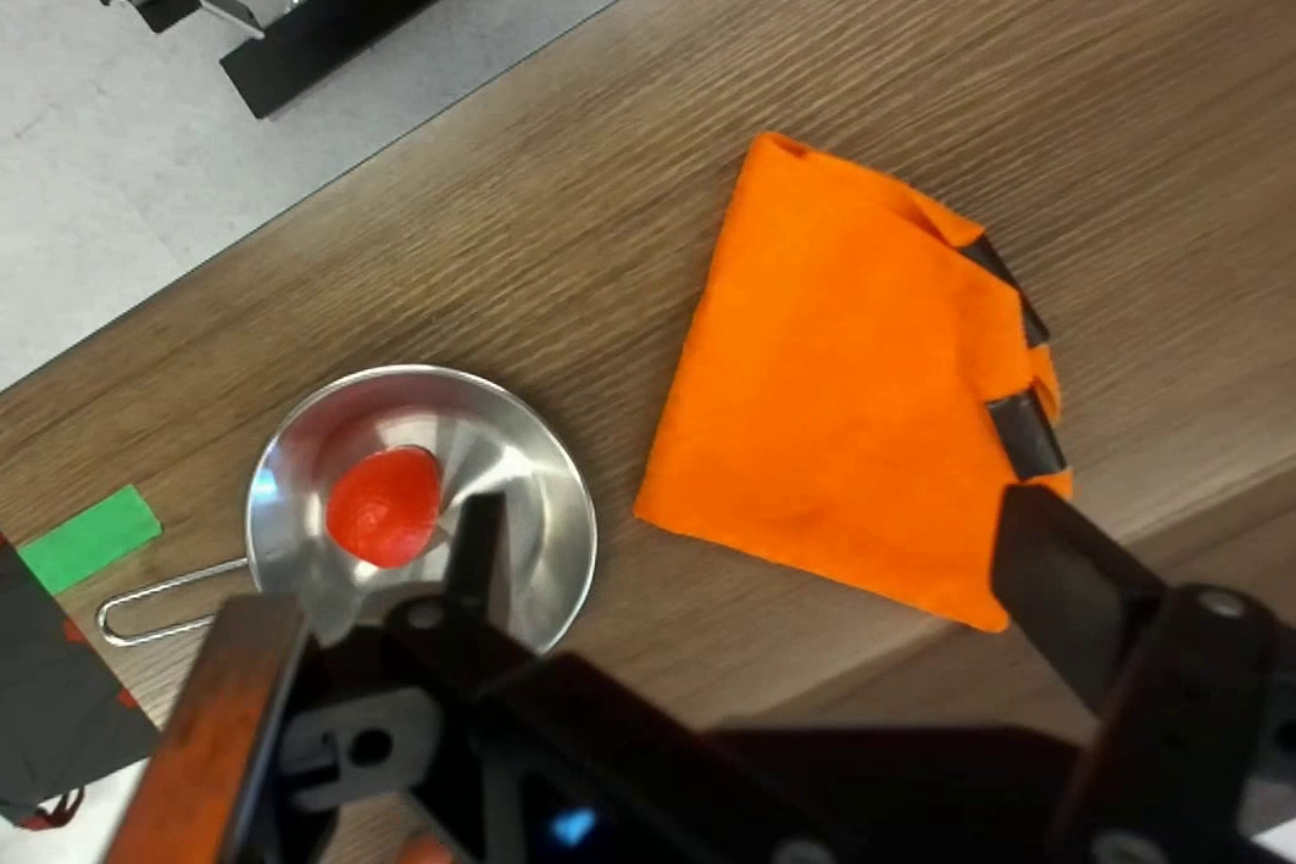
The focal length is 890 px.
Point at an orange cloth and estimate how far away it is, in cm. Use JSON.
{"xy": [839, 389], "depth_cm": 36.0}
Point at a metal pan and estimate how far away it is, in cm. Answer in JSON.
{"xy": [546, 512], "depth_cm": 37.6}
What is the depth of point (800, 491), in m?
0.37
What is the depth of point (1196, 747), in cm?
8.4
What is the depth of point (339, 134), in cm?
98.2
